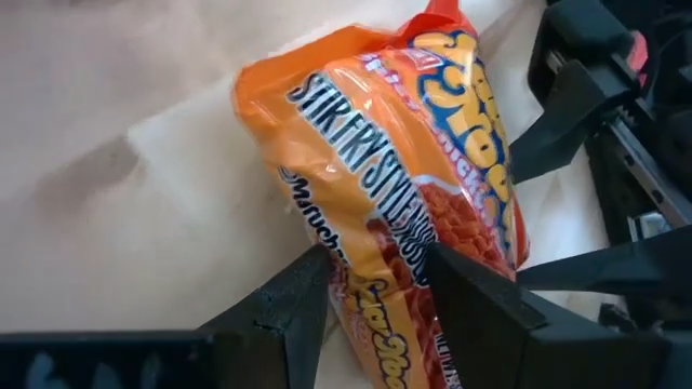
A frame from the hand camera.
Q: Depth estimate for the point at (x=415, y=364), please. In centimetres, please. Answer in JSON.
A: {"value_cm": 11.1}
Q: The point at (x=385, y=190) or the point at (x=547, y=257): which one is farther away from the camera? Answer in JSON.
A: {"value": "point at (x=547, y=257)"}
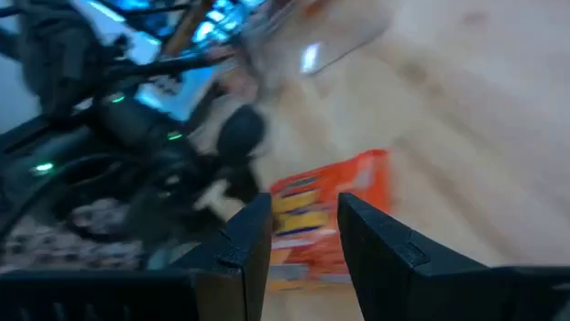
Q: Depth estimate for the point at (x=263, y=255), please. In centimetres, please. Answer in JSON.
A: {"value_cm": 7.7}
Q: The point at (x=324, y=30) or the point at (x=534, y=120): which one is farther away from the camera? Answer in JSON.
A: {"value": "point at (x=324, y=30)"}
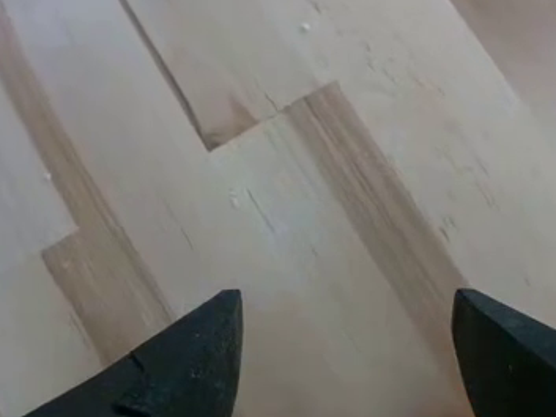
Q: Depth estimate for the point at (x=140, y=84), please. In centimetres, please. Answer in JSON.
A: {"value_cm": 15.9}
